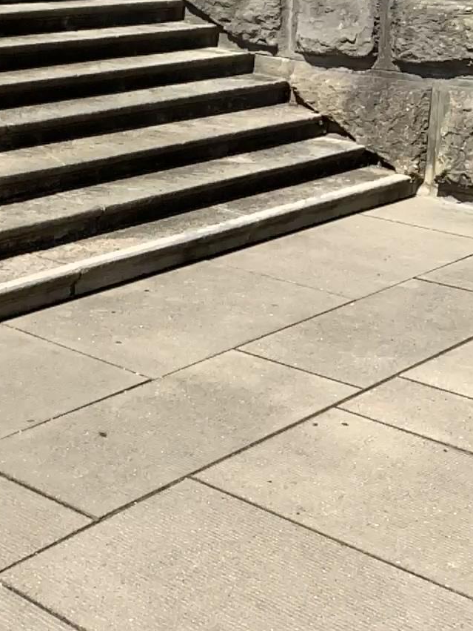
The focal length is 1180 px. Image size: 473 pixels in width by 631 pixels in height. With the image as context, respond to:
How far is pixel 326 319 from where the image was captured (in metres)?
4.83

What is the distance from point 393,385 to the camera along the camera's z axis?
13.7 ft

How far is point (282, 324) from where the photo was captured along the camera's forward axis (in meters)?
4.76

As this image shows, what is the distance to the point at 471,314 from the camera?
4.87 m

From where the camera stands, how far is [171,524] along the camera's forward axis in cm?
320

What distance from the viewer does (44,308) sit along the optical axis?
4.87 meters

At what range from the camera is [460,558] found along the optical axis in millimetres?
3094

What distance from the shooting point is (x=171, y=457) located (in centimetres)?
359

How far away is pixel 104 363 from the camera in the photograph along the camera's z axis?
4.30 m
